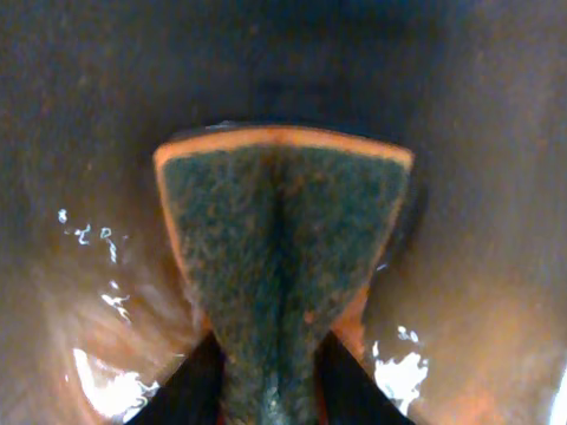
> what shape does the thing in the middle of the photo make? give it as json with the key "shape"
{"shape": "fan-like, wide at the top and pinched narrow at the bottom"}
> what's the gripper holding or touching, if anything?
a dark green and orange sponge-like piece
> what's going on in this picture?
a dark gripper at the bottom is pinching a dark green, orange-edged piece that looks like a sponge, over a dark, shiny surface with bright reflections.
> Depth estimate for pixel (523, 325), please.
About 10.6 centimeters.
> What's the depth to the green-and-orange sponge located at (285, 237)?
About 8.4 centimeters.
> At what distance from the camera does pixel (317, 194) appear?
About 8.4 centimeters.
